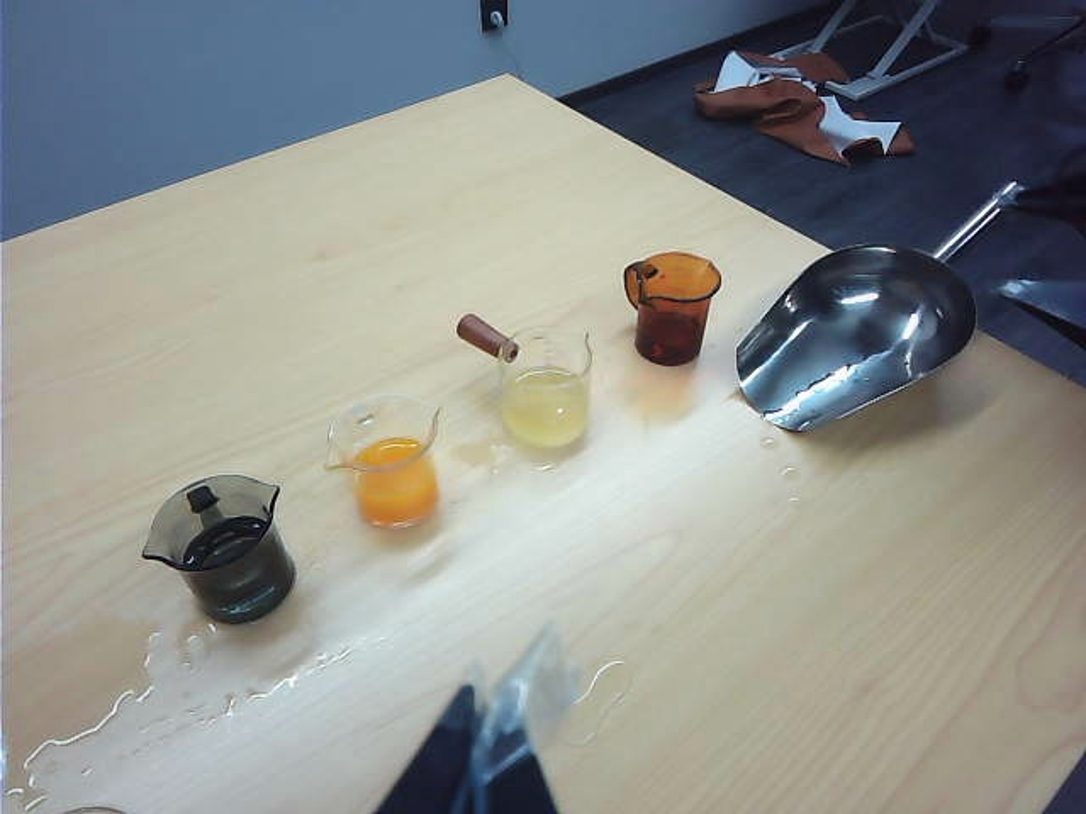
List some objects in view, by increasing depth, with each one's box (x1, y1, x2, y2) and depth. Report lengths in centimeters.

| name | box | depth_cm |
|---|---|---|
| black glass pitcher | [143, 475, 295, 622] | 42.0 |
| glass cup with orange liquid | [326, 395, 439, 527] | 45.8 |
| amber glass cup | [623, 253, 721, 366] | 53.6 |
| brown and white cloth | [694, 51, 915, 164] | 248.4 |

